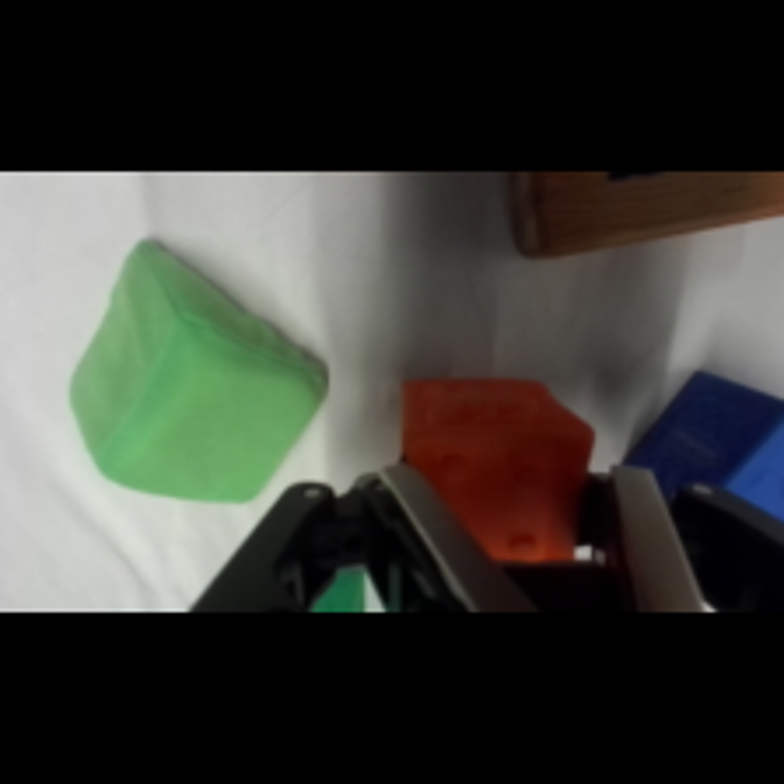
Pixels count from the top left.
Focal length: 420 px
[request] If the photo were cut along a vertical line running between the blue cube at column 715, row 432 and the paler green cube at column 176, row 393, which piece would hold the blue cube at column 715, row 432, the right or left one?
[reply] right
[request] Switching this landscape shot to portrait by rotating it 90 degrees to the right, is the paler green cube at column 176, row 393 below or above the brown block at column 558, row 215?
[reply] above
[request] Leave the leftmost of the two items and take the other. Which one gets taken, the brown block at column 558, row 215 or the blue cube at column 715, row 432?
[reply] the blue cube
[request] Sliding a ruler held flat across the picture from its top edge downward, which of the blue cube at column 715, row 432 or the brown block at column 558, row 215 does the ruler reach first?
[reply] the brown block
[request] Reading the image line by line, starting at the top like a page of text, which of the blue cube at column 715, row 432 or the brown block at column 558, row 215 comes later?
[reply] the blue cube
